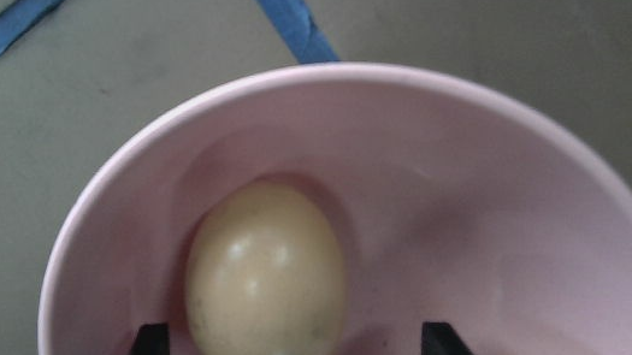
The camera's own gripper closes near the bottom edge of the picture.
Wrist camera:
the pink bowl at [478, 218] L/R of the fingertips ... right
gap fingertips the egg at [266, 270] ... 35 millimetres
